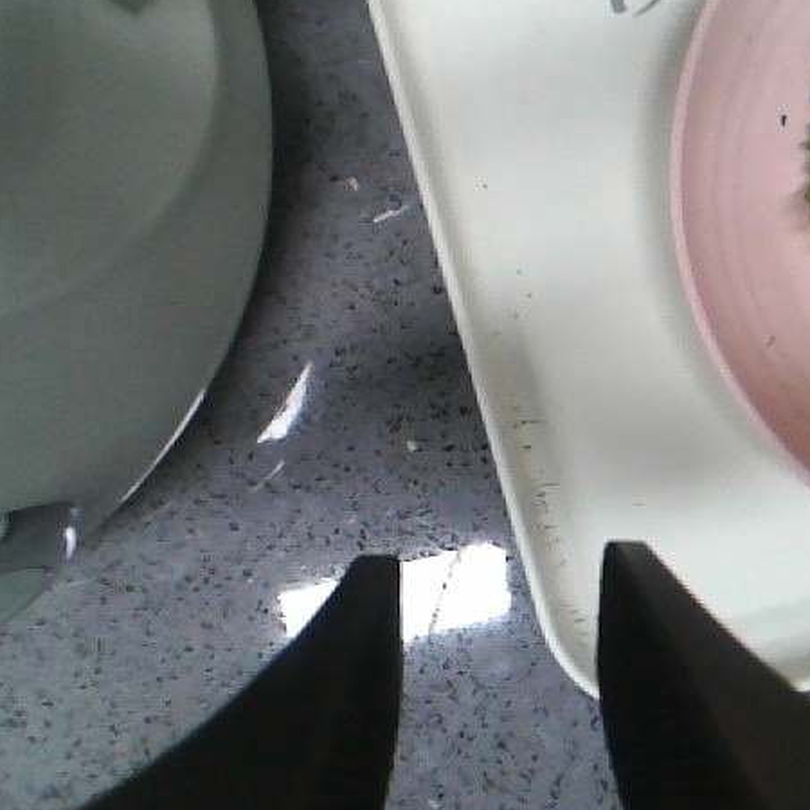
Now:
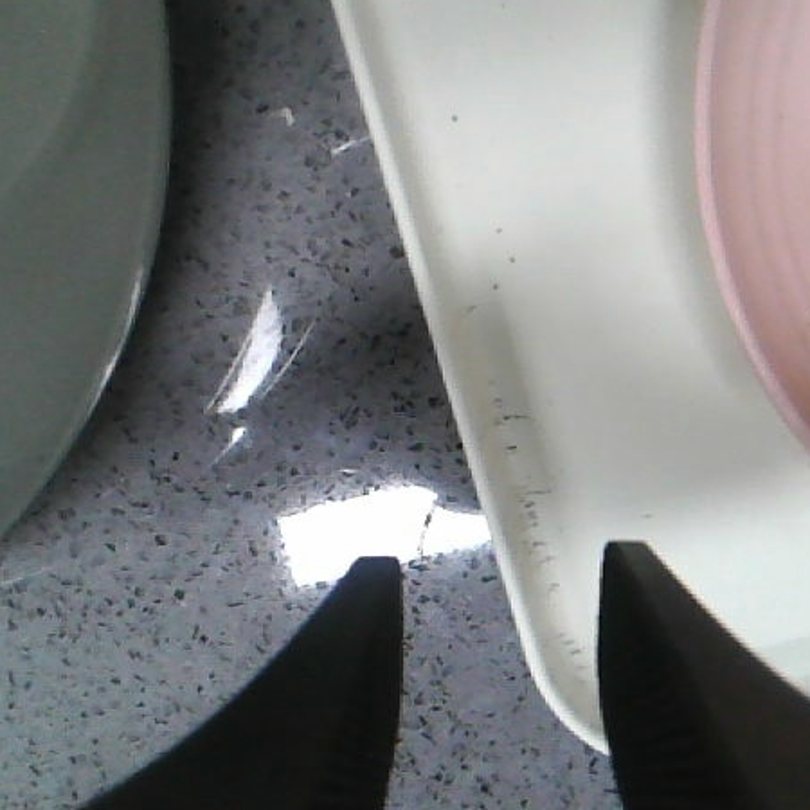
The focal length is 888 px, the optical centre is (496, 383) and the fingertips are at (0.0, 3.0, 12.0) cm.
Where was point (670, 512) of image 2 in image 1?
[659, 499]
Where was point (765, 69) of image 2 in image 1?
[726, 149]
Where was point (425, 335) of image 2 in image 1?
[459, 354]
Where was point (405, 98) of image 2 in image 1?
[448, 170]
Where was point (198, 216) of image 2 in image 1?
[280, 262]
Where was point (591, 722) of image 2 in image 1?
[592, 679]
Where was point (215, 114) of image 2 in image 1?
[296, 182]
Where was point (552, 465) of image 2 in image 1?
[561, 462]
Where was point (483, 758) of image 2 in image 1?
[500, 717]
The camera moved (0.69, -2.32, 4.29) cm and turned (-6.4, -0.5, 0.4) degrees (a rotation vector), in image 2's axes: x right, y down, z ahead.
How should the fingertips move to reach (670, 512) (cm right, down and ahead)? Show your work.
Same point in image 1: (659, 499)
Lens distortion: small
With the camera's turn undone = (659, 499) rotated by (6.4, 0.5, -0.4) degrees = (666, 398)
Disparity in y = 398 - 512 = -114 px
Pixels from centre = 398 - 383 = 15 px
Depth = (focal length · move down - pixels from centre · move ahead) / disparity = (888 · (-2.32) - 15 · 4.29) / (-114) = (-2060.16 - 64.35) / (-114) = -2124.51 / (-114) = 18.6 cm
Right of the camera = (x - centre x) · depth / focal length = (670 - 496) · 18.6 / 888 = 3.6 cm
Down from the camera = (y - centre y) · depth / focal length = (512 - 383) · 18.6 / 888 = 2.7 cm
From the fingertips = (right, down, depth) - fingertips = (3.6, 2.7, 18.6) - (0.0, 3.0, 12.0) = (3.6, -0.3, 6.6) cm
Between the fingers? no
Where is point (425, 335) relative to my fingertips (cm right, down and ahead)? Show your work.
Same point in image 1: (459, 354)
Lens distortion: small
With the camera's turn undone = (459, 354) rotated by (6.4, 0.5, -0.4) degrees = (466, 254)
Disparity in y = 254 - 335 = -81 px
Pixels from centre = 254 - 383 = -129 px
Depth = (focal length · move down - pixels from centre · move ahead) / disparity = (888 · (-2.32) - (-129) · 4.29) / (-81) = (-2060.16 - (-553.41)) / (-81) = -1506.75 / (-81) = 18.6 cm
Right of the camera = (x - centre x) · depth / focal length = (425 - 496) · 18.6 / 888 = -1.5 cm
Down from the camera = (y - centre y) · depth / focal length = (335 - 383) · 18.6 / 888 = -1.0 cm
From the fingertips = (right, down, depth) - fingertips = (-1.5, -1.0, 18.6) - (0.0, 3.0, 12.0) = (-1.5, -4.0, 6.6) cm
Between the fingers? no
